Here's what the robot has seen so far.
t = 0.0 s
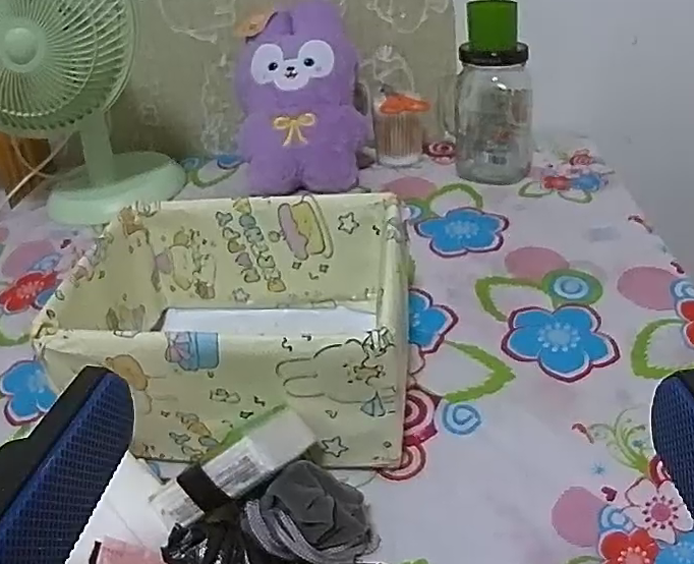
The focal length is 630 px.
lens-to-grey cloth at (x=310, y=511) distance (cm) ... 26.4
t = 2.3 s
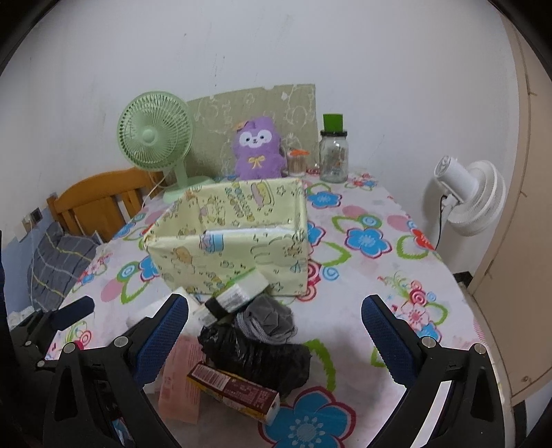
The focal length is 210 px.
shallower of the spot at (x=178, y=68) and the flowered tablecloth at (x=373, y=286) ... flowered tablecloth at (x=373, y=286)
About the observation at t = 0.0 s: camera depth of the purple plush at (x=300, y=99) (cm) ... 62.6
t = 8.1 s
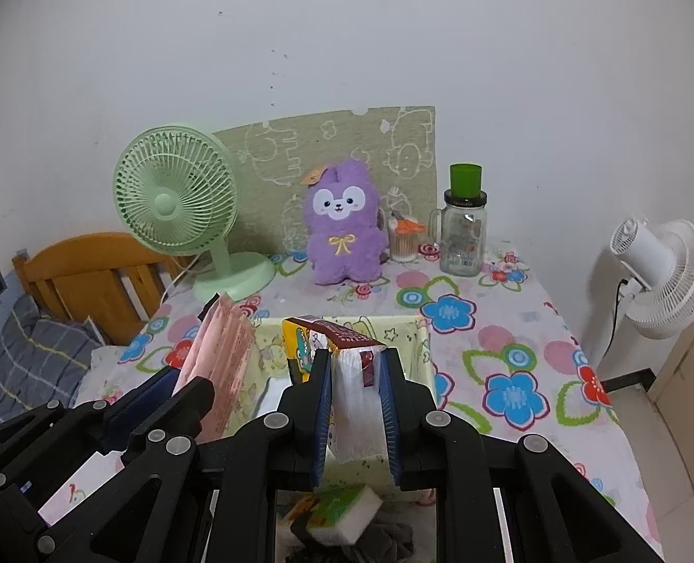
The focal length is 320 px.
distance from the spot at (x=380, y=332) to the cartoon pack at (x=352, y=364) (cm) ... 20.2
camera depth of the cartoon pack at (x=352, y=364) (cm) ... 11.1
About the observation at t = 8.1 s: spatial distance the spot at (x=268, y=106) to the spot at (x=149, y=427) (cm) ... 58.8
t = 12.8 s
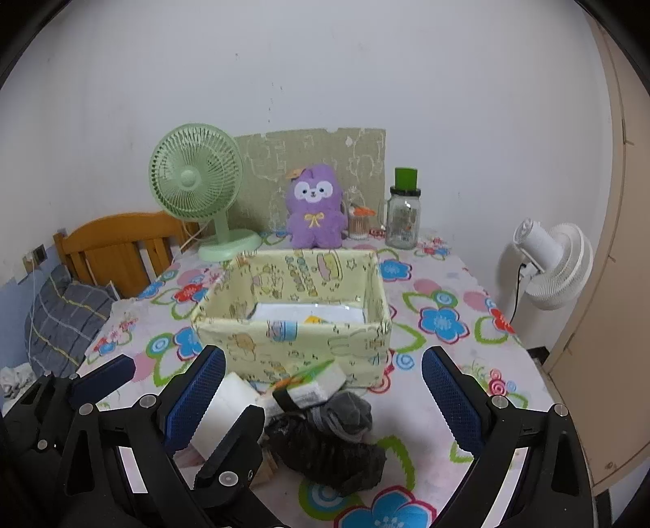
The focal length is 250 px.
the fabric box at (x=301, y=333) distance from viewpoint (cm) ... 21.3
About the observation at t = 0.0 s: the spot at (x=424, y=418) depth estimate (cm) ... 37.0
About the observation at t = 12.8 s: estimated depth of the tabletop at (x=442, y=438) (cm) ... 19.1
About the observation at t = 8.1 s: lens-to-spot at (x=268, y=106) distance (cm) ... 52.7
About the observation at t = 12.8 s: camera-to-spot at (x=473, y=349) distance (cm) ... 28.9
